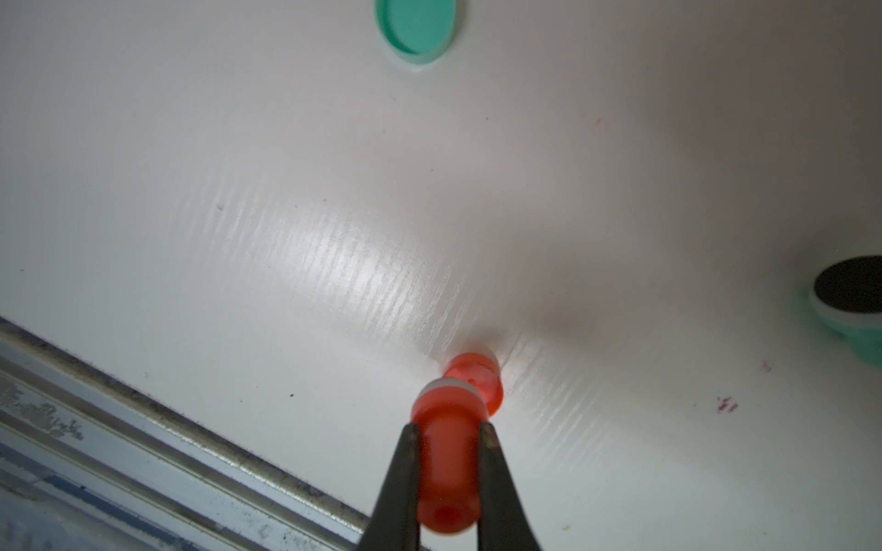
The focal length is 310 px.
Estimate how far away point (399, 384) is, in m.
0.14
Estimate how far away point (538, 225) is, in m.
0.12
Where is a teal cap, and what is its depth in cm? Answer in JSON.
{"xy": [415, 24], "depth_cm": 10.7}
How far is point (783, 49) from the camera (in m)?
0.10
